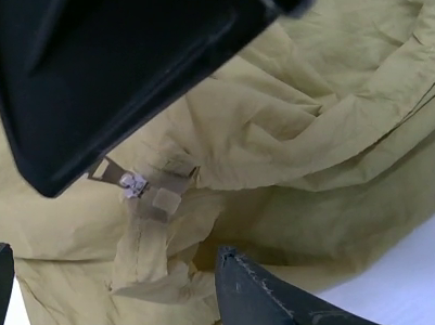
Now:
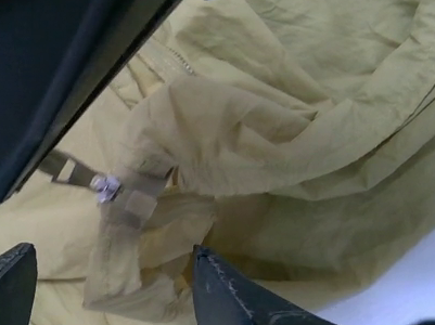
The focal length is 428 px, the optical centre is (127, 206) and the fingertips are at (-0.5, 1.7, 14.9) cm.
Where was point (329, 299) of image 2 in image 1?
[326, 284]
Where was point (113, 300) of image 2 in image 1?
[138, 286]
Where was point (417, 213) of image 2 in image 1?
[410, 205]
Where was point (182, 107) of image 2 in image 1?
[197, 109]
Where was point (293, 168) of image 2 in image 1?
[297, 163]
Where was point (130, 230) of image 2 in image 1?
[158, 224]
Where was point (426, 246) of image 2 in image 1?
[419, 236]
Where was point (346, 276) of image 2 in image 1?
[342, 263]
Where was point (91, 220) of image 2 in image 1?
[103, 206]
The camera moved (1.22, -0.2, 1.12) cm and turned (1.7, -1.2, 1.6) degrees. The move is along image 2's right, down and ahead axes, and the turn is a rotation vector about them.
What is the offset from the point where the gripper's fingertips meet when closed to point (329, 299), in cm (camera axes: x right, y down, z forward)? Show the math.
Match in image 1: (326, 284)
Lens distortion: small, but the point shifts too little to triangulate reliably
Depth by eye ~ 26.2 cm
Right of the camera = (x - centre x) * depth / focal length = (329 - 127) * 26.2 / 428 = 12.4 cm
Down from the camera = (y - centre y) * depth / focal length = (299 - 206) * 26.2 / 428 = 5.7 cm
Offset = (right, down, depth) - fingertips = (12.4, 5.7, 26.2) - (-0.5, 1.7, 14.9) = (12.9, 4.0, 11.3) cm
Is that point where the fingertips would close? no
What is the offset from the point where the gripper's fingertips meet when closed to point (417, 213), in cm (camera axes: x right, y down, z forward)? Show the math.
Match in image 1: (410, 205)
Lens distortion: small
With the camera's turn undone = (410, 205) rotated by (-1.7, 1.2, -1.6) degrees = (423, 210)
Shift in x = 423 - 417 = 6 px, too small to triangulate
Depth by eye ~ 25.5 cm
Right of the camera ~ 17.5 cm
Down from the camera ~ 0.4 cm
Offset = (right, down, depth) - fingertips = (17.5, 0.4, 25.5) - (-0.5, 1.7, 14.9) = (18.0, -1.3, 10.6) cm
Is that point where the fingertips would close? no
